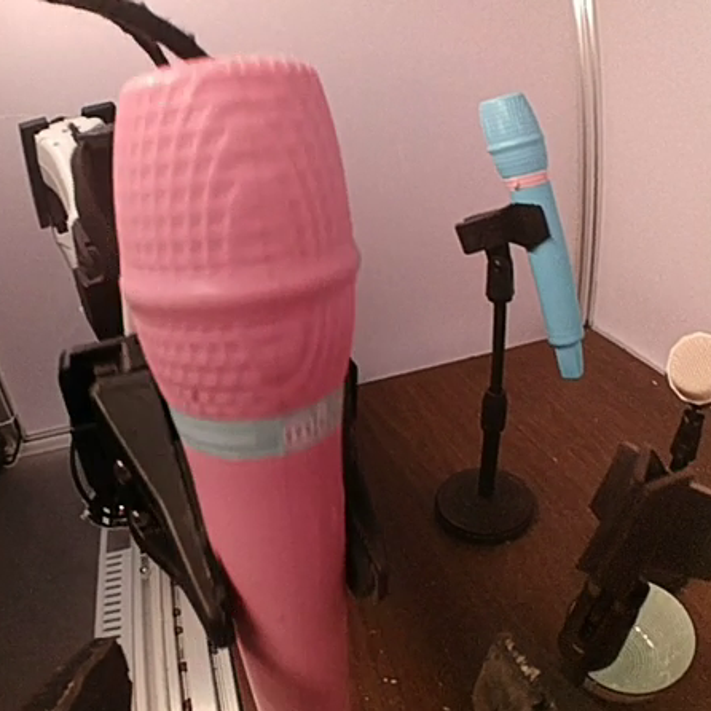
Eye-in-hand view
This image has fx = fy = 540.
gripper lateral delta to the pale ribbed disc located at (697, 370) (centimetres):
right 26
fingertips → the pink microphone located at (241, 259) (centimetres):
7
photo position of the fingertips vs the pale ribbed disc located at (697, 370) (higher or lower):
lower
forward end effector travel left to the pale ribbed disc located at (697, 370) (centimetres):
20
